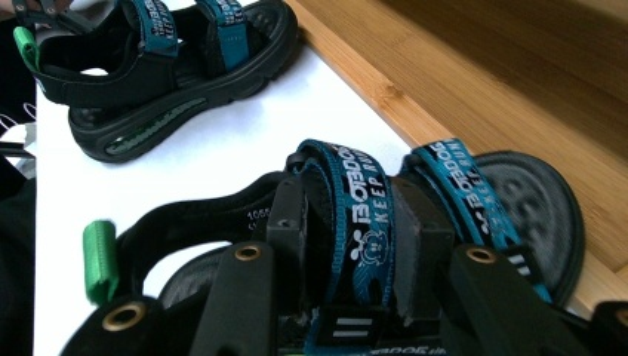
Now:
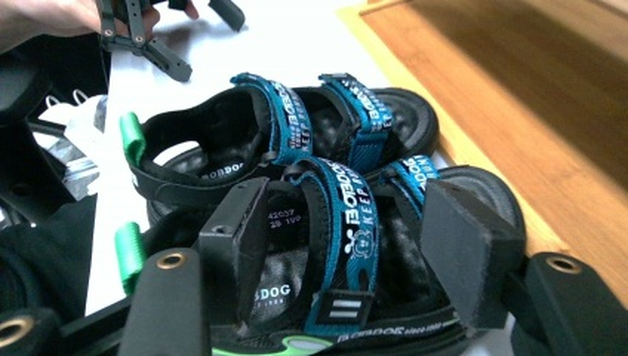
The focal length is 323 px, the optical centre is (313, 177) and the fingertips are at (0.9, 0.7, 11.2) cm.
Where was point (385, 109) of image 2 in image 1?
[236, 3]
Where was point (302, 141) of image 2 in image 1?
[166, 31]
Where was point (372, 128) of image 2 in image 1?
[226, 18]
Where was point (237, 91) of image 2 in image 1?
[117, 10]
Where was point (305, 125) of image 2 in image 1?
[168, 19]
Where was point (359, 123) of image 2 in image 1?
[215, 17]
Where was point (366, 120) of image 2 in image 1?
[219, 13]
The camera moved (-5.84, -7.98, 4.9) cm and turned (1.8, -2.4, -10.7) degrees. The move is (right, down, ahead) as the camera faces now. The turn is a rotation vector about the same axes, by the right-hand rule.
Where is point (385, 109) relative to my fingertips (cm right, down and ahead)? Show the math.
Same point in image 1: (236, 3)
Lens distortion: small
Without the rotation = (236, 3) rotated by (-1.8, 2.4, 10.7) degrees = (283, 7)
Parallax in x = 283 - 385 = -102 px
Pixels from centre = 283 - 313 = -30 px
Depth = (focal length × move right - pixels from centre × move ahead) / parallax = (323 × (-5.84) - (-30) × 4.9) / (-102) = (-1886.32 - (-147)) / (-102) = -1739.32 / (-102) = 17.1 cm
Right of the camera = (x - centre x) × depth / focal length = (385 - 313) × 17.1 / 323 = 3.8 cm
Down from the camera = (y - centre y) × depth / focal length = (109 - 177) × 17.1 / 323 = -3.6 cm
Offset = (right, down, depth) - fingertips = (3.8, -3.6, 17.1) - (0.9, 0.7, 11.2) = (2.9, -4.3, 5.9) cm
Between the fingers? no
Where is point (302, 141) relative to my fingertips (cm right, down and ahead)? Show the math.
Same point in image 1: (166, 31)
Lens distortion: small
Without the rotation = (166, 31) rotated by (-1.8, 2.4, 10.7) degrees = (212, 23)
Parallax in y = 23 - 141 = -118 px
Pixels from centre = 23 - 177 = -154 px
Depth = (focal length × move down - pixels from centre × move ahead) / parallax = (323 × (-7.98) - (-154) × 4.9) / (-118) = (-2577.54 - (-754.6)) / (-118) = -1822.94 / (-118) = 15.4 cm
Right of the camera = (x - centre x) × depth / focal length = (302 - 313) × 15.4 / 323 = -0.5 cm
Down from the camera = (y - centre y) × depth / focal length = (141 - 177) × 15.4 / 323 = -1.7 cm
Offset = (right, down, depth) - fingertips = (-0.5, -1.7, 15.4) - (0.9, 0.7, 11.2) = (-1.4, -2.4, 4.2) cm
Between the fingers? no
